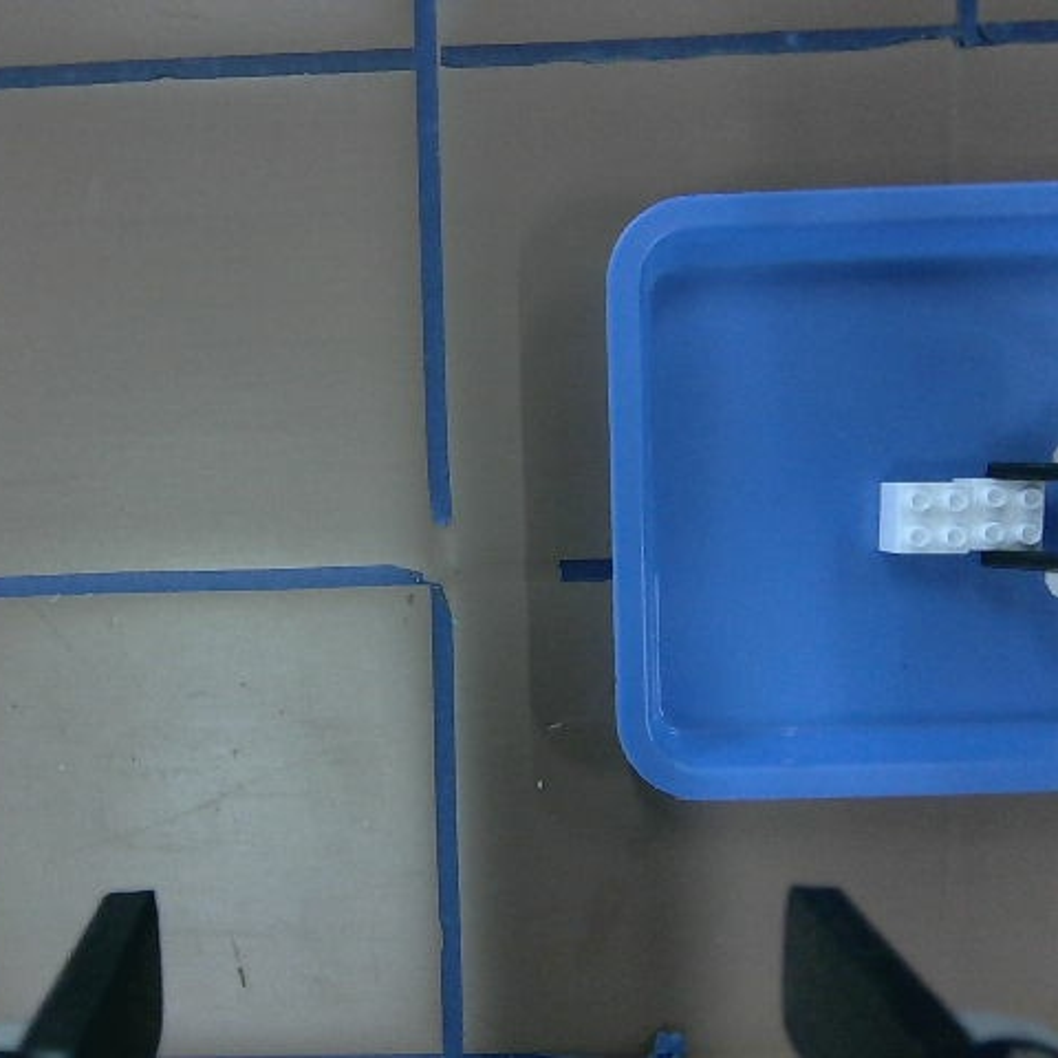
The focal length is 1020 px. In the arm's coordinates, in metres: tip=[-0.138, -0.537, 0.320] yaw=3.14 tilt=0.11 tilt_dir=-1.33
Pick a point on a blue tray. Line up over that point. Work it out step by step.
Blue tray: at (816, 347)
Spot straight below the gripper: (448, 647)
Gap right in the picture ~ 0.174 m
Gap up in the picture ~ 0.136 m
Picture right, in the arm's axes = (cos(yaw), sin(yaw)) = (cos(3.14), sin(3.14)) = (-1.000, 0.002)
Picture up, in the arm's axes = (-sin(yaw), cos(yaw)) = (-0.002, -1.000)
Move = gap right * picture right + gap up * picture up = 0.174 * (-1.000, 0.002) + 0.136 * (-0.002, -1.000) = (-0.174, -0.136) m
Target = tip + move = (-0.138, -0.537) + (-0.174, -0.136) = (-0.312, -0.673) m
Length of the move = sqrt((-0.174)**2 + (-0.136)**2) = 0.221 m
Already lined up (within 0.02 m)? 0.221 >= 0.02, so no
